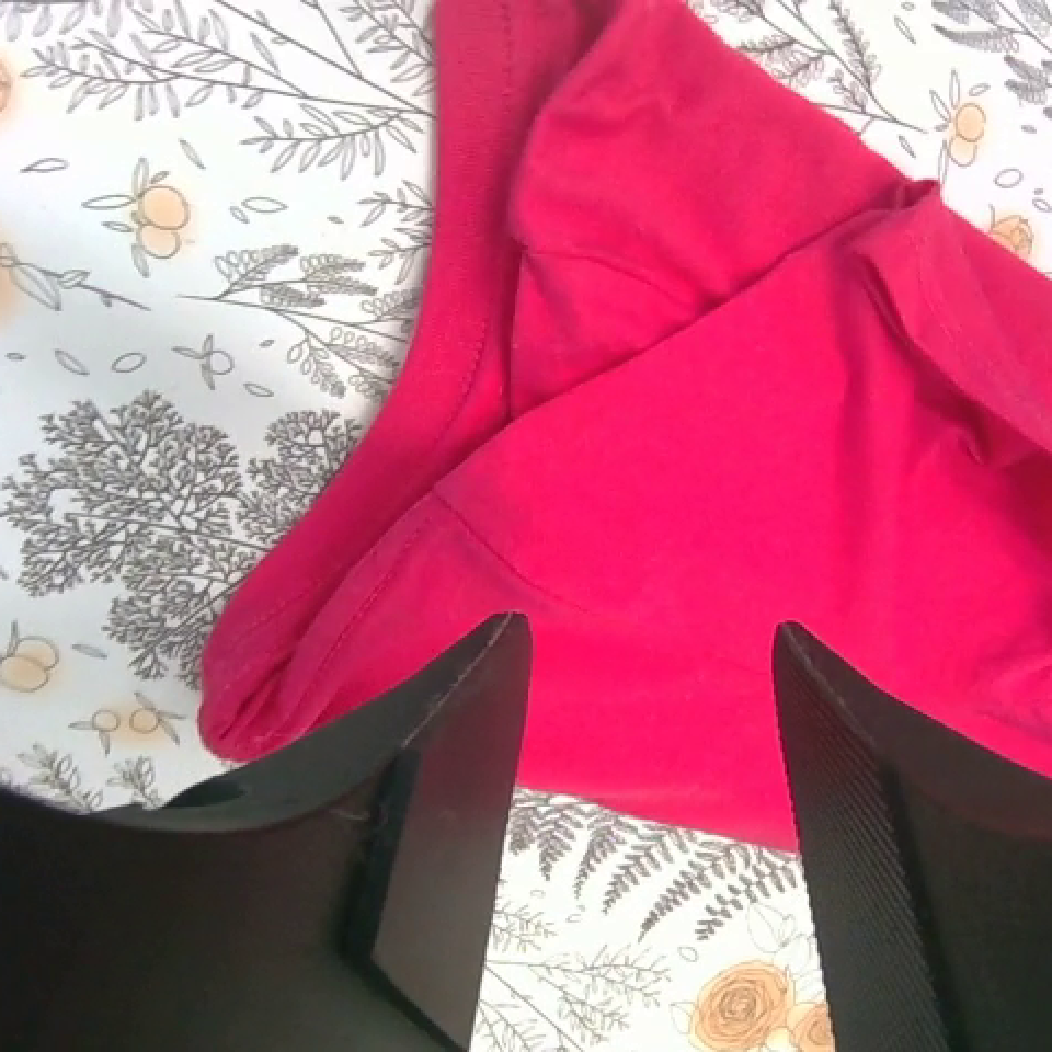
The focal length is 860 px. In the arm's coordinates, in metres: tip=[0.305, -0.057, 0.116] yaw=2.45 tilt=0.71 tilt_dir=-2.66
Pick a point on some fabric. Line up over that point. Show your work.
Fabric: at (715, 399)
Where the gripper would land: (549, 536)
Gap right in the picture ≈ 0.047 m
Gap up in the picture ≈ 0.034 m
Picture right, in the arm's axes = (cos(yaw), sin(yaw)) = (cos(2.45), sin(2.45)) = (-0.770, 0.638)
Picture up, in the arm's axes = (-sin(yaw), cos(yaw)) = (-0.638, -0.770)
Move = gap right × picture right + gap up × picture up = 0.047 × (-0.770, 0.638) + 0.034 × (-0.638, -0.770) = (-0.058, 0.004) m
New position = tip + move = (0.305, -0.057) + (-0.058, 0.004) = (0.247, -0.053) m
Distance to move = √((-0.058)² + 0.004²) = 0.058 m
Already lined up (within 0.02 m)? 0.058 ≥ 0.02, so no
